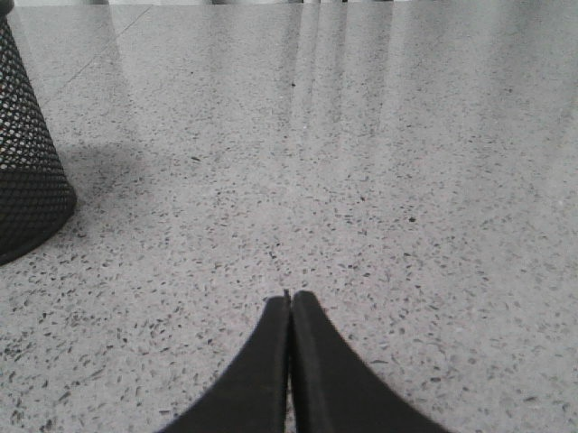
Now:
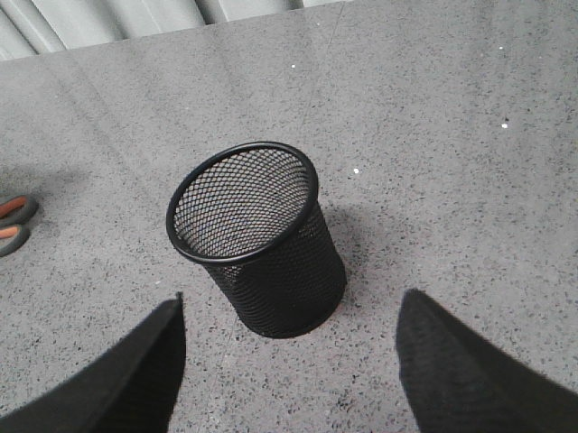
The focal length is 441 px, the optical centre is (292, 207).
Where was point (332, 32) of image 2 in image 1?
[133, 20]
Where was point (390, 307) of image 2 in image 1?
[126, 234]
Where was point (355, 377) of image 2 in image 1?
[46, 315]
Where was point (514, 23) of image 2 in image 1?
[308, 29]
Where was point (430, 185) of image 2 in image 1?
[207, 128]
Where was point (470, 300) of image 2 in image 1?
[229, 221]
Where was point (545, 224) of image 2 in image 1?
[320, 156]
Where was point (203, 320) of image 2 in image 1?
out of view
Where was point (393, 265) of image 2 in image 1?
[143, 194]
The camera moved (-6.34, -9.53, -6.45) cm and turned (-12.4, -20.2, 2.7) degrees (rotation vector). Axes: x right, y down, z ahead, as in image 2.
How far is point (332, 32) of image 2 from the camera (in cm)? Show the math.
Match in image 1: (133, 20)
Lens distortion: small
Corrected for the turn = (133, 20) rotated by (12.4, 20.2, -2.7) degrees = (275, -83)
Disparity in y = -83 − 32 = -115 px
Pixels from centre = -83 − 207 = -290 px
Depth = (focal length × move down − pixels from centre × move ahead) ÷ disparity = (441 × (-9.53) − (-290) × (-6.45)) ÷ (-115) = (-4202.73 − 1870.5) ÷ (-115) = -6073.23 ÷ (-115) = 52.8 cm
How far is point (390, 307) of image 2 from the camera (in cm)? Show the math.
Match in image 1: (126, 234)
Lens distortion: small
Corrected for the turn = (126, 234) rotated by (12.4, 20.2, -2.7) degrees = (288, 142)
Disparity in y = 142 − 307 = -165 px
Pixels from centre = 142 − 207 = -65 px
Depth = (focal length × move down − pixels from centre × move ahead) ÷ disparity = (441 × (-9.53) − (-65) × (-6.45)) ÷ (-165) = (-4202.73 − 419.25) ÷ (-165) = -4621.98 ÷ (-165) = 28.0 cm
